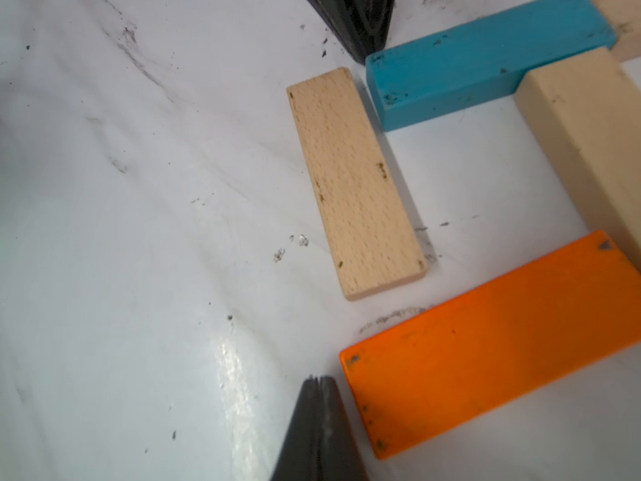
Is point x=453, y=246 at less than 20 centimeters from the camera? yes
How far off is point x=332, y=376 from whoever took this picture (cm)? 10.6 centimeters
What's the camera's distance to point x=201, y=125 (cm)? 14.9 centimeters
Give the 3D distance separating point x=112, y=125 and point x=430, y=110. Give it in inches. 6.4 inches
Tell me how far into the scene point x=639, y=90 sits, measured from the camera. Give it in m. 0.104 meters
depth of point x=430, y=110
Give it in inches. 4.8 inches
